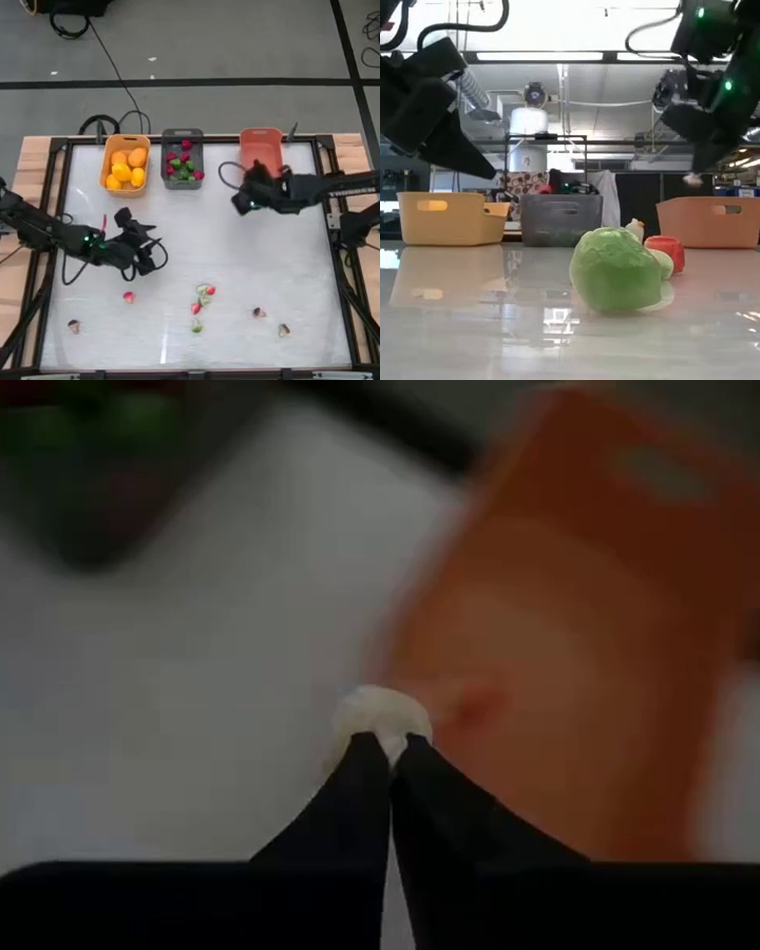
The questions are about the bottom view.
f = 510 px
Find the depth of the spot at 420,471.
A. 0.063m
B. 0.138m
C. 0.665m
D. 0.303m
D
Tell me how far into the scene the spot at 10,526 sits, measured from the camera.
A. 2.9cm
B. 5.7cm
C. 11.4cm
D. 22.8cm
D
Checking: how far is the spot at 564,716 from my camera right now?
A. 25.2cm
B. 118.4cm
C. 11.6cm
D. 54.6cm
A
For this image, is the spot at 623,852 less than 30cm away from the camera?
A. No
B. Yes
B
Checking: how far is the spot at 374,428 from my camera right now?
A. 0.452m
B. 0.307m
B
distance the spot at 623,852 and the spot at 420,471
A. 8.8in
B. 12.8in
A
